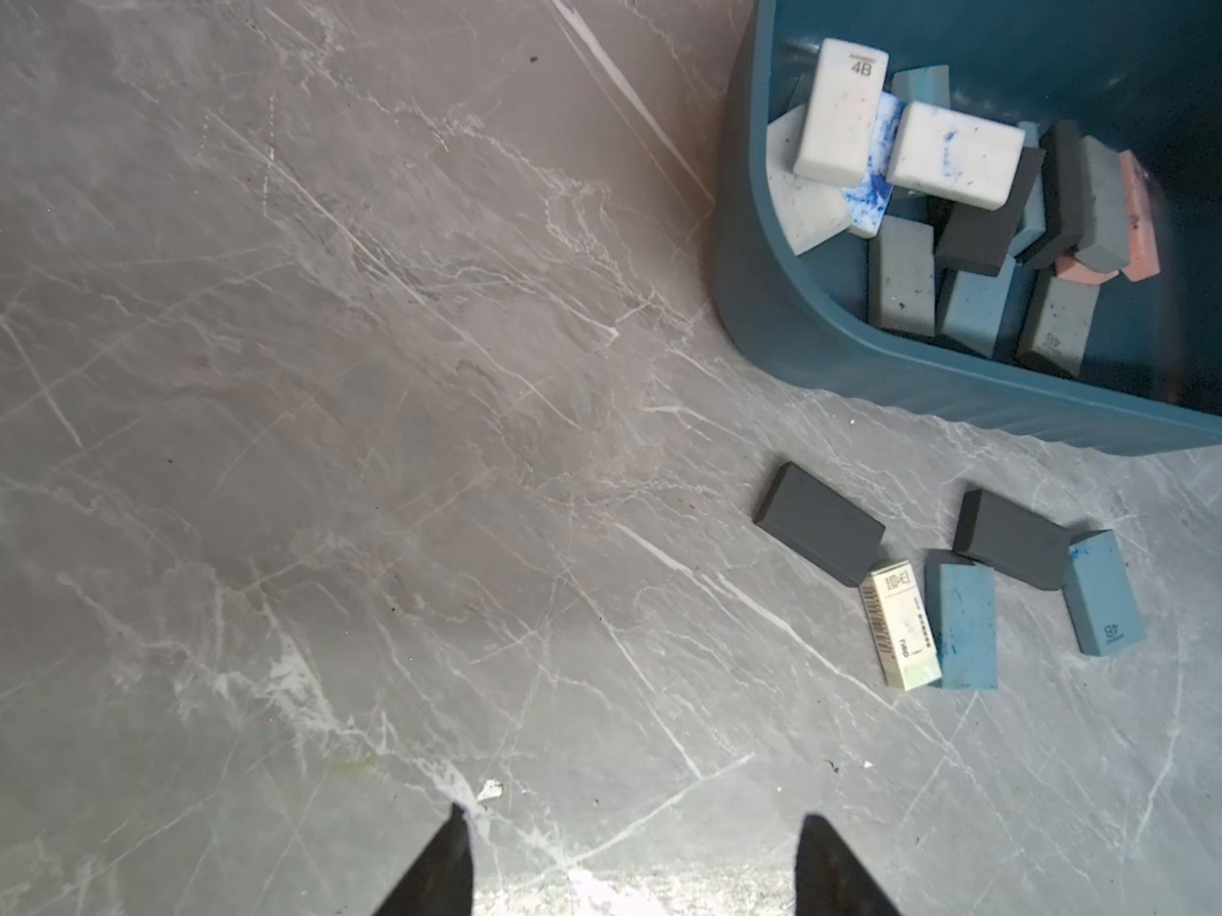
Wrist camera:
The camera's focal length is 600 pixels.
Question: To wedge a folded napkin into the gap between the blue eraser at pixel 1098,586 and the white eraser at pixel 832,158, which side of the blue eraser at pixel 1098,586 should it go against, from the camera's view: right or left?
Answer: left

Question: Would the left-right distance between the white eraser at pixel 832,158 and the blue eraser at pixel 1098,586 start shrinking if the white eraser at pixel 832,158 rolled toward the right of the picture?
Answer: yes

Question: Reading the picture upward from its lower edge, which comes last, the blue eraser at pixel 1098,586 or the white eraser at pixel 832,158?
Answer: the white eraser

